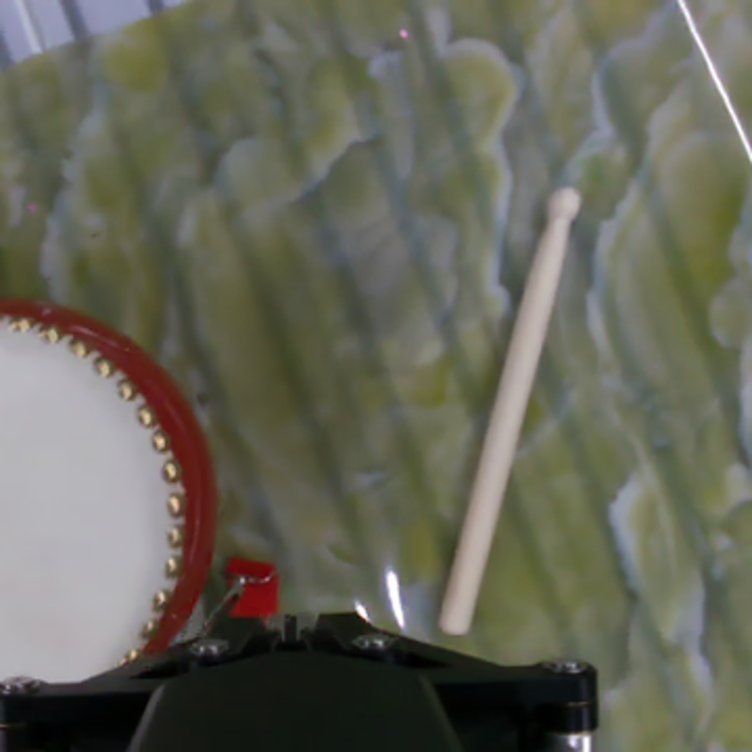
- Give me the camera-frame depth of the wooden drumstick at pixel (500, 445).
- 46 centimetres
